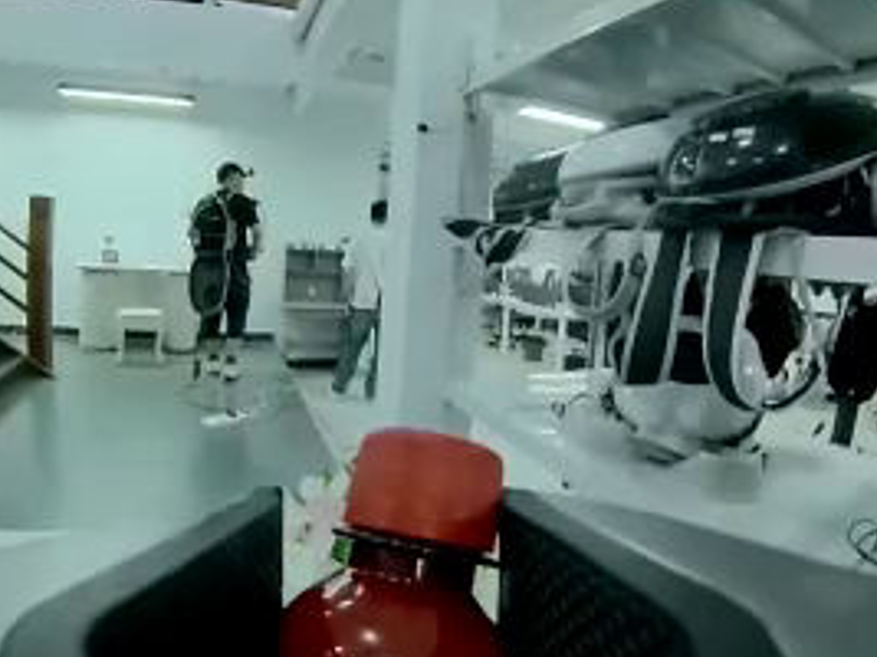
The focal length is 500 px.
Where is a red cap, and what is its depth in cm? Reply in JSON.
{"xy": [418, 484], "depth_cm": 8.9}
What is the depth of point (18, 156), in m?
3.98
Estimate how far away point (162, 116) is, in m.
4.45
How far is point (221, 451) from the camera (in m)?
2.47
